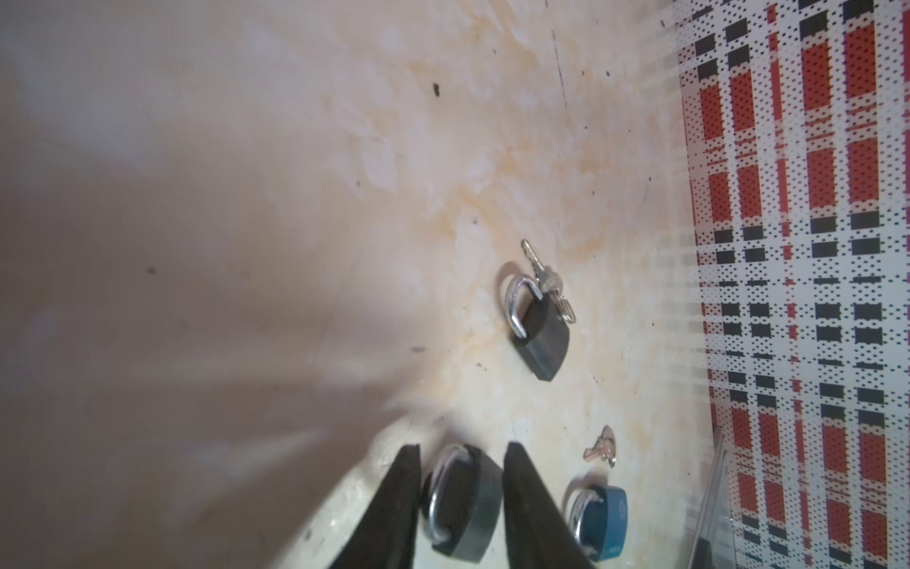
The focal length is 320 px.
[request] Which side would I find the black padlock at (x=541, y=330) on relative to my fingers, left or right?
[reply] Right
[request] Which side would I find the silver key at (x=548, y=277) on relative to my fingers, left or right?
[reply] Right
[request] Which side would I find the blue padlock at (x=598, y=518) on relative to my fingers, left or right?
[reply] Right
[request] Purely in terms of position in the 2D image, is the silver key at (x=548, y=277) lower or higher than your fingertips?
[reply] Higher
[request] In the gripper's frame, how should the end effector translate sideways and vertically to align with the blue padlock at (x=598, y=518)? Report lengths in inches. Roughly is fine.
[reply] 3 inches right; 5 inches down
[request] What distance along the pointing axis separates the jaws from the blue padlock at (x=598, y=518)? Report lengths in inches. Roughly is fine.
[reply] 2 inches
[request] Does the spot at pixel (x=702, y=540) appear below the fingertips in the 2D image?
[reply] Yes
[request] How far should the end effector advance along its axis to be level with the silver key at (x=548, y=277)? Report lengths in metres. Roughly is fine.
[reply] 0.10 metres
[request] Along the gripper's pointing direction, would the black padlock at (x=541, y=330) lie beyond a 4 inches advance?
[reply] No
